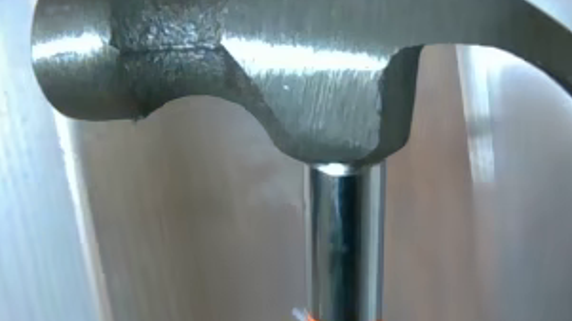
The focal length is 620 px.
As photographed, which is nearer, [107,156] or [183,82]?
[183,82]

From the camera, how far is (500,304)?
0.263m

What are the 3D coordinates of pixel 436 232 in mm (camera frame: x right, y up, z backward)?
(64, -31, -259)

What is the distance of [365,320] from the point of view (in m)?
0.078

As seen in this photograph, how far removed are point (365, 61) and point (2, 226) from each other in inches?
8.71

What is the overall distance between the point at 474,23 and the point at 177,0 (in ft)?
0.110

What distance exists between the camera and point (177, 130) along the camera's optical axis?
0.251 metres

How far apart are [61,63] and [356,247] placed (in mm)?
41

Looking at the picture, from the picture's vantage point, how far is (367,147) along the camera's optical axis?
0.233 ft

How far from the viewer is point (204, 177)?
25.3 cm

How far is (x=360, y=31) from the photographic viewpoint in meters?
0.068

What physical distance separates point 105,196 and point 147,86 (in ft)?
0.613

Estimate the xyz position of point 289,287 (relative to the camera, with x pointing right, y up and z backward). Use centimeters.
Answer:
(0.2, -5.4, -25.6)

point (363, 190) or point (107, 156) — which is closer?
point (363, 190)

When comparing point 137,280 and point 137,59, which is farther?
point 137,280

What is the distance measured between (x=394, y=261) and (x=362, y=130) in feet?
0.645

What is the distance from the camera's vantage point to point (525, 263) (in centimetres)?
26.3

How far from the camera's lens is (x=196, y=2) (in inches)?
2.84

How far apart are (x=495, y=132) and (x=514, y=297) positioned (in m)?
0.074

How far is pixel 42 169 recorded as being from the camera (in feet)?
0.820

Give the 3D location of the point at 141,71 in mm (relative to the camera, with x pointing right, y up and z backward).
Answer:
(-16, 10, -73)
